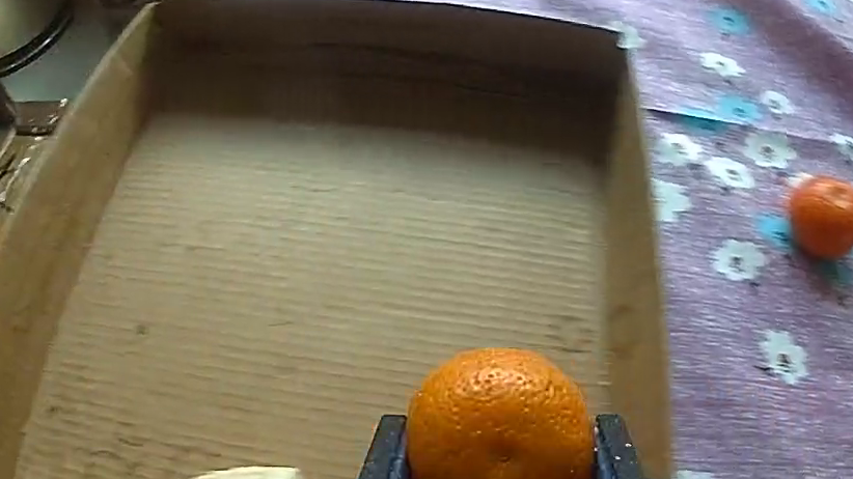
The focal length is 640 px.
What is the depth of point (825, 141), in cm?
27.4
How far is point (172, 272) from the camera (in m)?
0.20
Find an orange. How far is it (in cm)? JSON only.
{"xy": [501, 445], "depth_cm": 10.1}
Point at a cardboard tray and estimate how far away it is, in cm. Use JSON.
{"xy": [276, 206], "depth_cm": 22.2}
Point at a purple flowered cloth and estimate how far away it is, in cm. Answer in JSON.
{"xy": [835, 426], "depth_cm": 20.1}
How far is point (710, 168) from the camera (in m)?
0.26
